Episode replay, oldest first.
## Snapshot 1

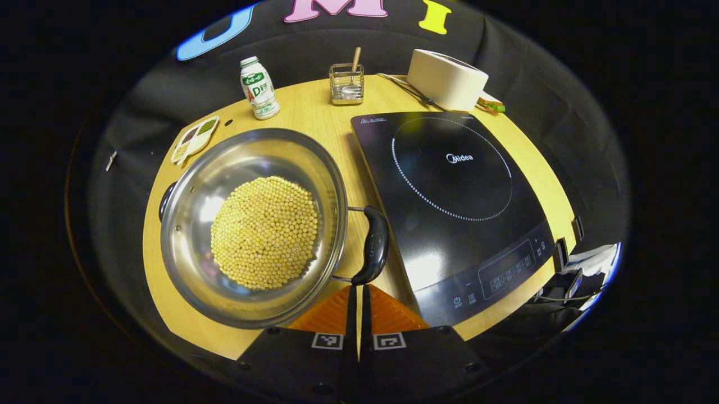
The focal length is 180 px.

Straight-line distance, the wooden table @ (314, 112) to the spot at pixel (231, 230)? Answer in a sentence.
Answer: Taking depth into account, the wooden table @ (314, 112) and the spot at pixel (231, 230) are 32.5 centimeters apart.
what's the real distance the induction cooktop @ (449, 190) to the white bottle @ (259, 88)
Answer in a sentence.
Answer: The 3D distance between the induction cooktop @ (449, 190) and the white bottle @ (259, 88) comes to 41.4 centimeters.
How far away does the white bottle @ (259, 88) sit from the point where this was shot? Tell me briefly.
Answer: The white bottle @ (259, 88) is at a depth of 25.6 centimeters.
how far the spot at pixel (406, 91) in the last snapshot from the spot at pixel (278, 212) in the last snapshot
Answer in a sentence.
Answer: The distance from the spot at pixel (406, 91) in the last snapshot to the spot at pixel (278, 212) in the last snapshot is 48.5 centimeters.
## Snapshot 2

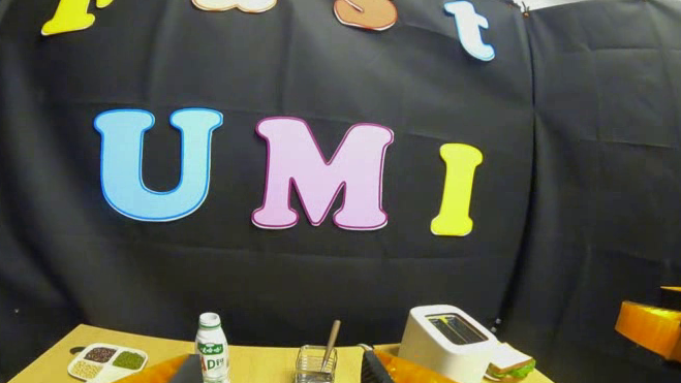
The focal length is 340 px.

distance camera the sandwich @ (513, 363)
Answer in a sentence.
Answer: The range from the camera to the sandwich @ (513, 363) is 52.5 centimeters.
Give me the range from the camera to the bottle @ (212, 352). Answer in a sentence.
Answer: The camera sees the bottle @ (212, 352) at a depth of 47.8 centimeters.
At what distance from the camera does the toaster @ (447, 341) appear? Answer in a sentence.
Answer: The toaster @ (447, 341) has a depth from the camera of 48.9 centimeters.
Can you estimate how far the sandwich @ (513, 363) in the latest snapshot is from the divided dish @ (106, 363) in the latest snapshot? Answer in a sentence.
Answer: Going straight from the divided dish @ (106, 363) in the latest snapshot to the sandwich @ (513, 363) in the latest snapshot covers 83.9 centimeters.
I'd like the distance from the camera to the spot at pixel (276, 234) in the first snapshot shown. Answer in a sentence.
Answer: The spot at pixel (276, 234) in the first snapshot shown appears at a camera distance of 20.8 centimeters.
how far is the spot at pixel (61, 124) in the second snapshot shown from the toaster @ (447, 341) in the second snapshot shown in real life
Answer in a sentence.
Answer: A string stretched from the toaster @ (447, 341) in the second snapshot shown to the spot at pixel (61, 124) in the second snapshot shown would measure 104.0 centimeters.
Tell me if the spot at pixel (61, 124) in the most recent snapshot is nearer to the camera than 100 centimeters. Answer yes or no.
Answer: Yes
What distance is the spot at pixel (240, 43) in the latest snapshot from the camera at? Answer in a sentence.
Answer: The distance between the lens and the spot at pixel (240, 43) in the latest snapshot is 74.3 centimeters.
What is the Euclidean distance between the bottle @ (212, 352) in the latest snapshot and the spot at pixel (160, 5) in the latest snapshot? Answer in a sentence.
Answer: A string stretched from the bottle @ (212, 352) in the latest snapshot to the spot at pixel (160, 5) in the latest snapshot would measure 96.4 centimeters.
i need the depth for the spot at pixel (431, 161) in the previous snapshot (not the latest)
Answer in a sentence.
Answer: The spot at pixel (431, 161) in the previous snapshot (not the latest) has a depth from the camera of 20.9 centimeters.
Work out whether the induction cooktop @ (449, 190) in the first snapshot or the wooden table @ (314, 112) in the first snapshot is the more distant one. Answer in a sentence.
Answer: From the camera's viewpoint, the farther of the induction cooktop @ (449, 190) in the first snapshot and the wooden table @ (314, 112) in the first snapshot is the wooden table.
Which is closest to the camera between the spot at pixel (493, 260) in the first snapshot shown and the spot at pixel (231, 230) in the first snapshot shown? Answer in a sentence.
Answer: For the spot at pixel (493, 260) in the first snapshot shown versus the spot at pixel (231, 230) in the first snapshot shown, closer to the camera is the spot at pixel (493, 260) in the first snapshot shown.
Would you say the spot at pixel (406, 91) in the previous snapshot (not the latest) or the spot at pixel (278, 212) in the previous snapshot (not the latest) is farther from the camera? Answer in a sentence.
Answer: Between the spot at pixel (406, 91) in the previous snapshot (not the latest) and the spot at pixel (278, 212) in the previous snapshot (not the latest), the one lying at greater depth is the spot at pixel (406, 91) in the previous snapshot (not the latest).
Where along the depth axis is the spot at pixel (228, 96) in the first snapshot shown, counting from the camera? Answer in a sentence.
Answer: Along the camera's viewing axis, the spot at pixel (228, 96) in the first snapshot shown is 39.8 centimeters out.
